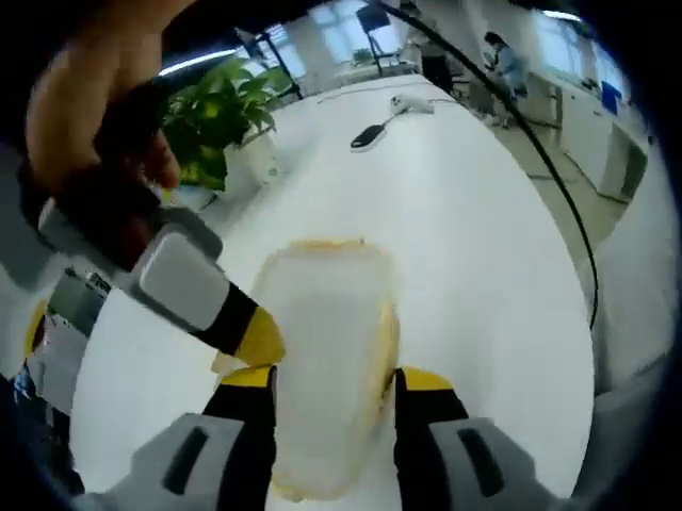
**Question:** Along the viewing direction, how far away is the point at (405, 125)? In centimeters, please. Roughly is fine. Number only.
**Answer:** 46

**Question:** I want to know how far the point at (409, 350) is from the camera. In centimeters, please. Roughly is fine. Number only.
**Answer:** 18

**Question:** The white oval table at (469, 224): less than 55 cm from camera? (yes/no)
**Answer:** yes

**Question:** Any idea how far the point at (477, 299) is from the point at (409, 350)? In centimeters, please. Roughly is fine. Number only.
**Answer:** 8

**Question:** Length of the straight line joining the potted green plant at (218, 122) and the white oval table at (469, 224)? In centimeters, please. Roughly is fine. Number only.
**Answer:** 43

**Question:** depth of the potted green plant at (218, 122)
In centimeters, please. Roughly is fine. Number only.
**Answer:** 30

